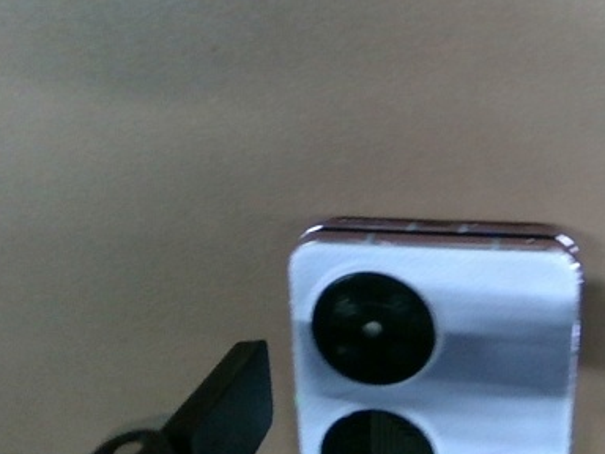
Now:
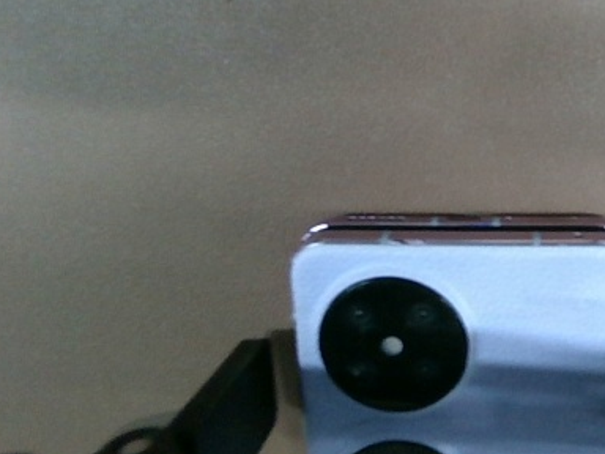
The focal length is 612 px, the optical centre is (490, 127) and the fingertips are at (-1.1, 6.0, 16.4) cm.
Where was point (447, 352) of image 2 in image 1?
[418, 336]
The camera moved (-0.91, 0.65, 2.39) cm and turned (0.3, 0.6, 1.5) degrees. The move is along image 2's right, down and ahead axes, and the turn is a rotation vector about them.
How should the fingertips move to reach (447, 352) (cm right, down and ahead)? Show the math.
Same point in image 1: (418, 336)
Lens distortion: small
With the camera's turn undone = (418, 336) rotated by (-0.3, -0.6, -1.5) degrees = (417, 342)
Disparity in x = 417 − 447 = -30 px
Pixels from centre = 417 − 490 = -73 px
Depth = (focal length × move right − pixels from centre × move ahead) ÷ disparity = (612 × (-0.91) − (-73) × 2.39) ÷ (-30) = (-556.92 − (-174.47)) ÷ (-30) = -382.45 ÷ (-30) = 12.7 cm
Right of the camera = (x − centre x) × depth ÷ focal length = (447 − 490) × 12.7 ÷ 612 = -0.9 cm
Down from the camera = (y − centre y) × depth ÷ focal length = (352 − 127) × 12.7 ÷ 612 = 4.7 cm
From the fingertips = (right, down, depth) − fingertips = (-0.9, 4.7, 12.7) − (-1.1, 6.0, 16.4) = (0.2, -1.3, -3.7) cm
Would the fingertips close on that exact spot? maybe
